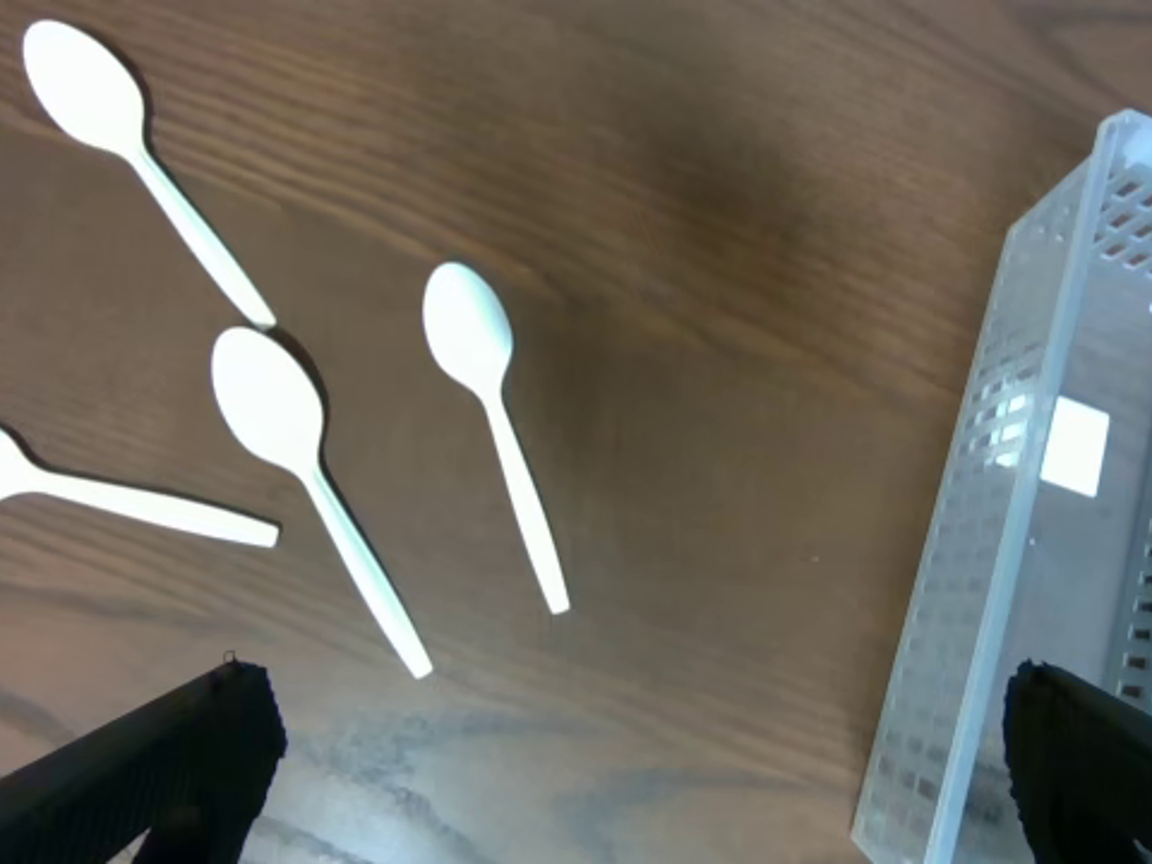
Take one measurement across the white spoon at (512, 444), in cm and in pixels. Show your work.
True span ≈ 14.8 cm
Edge pixels: (442, 267), (560, 564)
Span in pixels = sqrt((560 - 442)^2 + (564 - 267)^2) = 320 px
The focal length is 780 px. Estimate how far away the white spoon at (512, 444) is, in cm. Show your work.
Distance from the camera = focal length * true span / span in pixels = 780 * 14.8 / 320 = 36.1 cm
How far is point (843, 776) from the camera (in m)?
0.35
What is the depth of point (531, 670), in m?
0.34
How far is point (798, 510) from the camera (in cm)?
36.8
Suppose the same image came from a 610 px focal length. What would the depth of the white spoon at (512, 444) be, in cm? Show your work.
Distance from the camera = focal length * true span / span in pixels = 610 * 14.8 / 320 = 28.2 cm
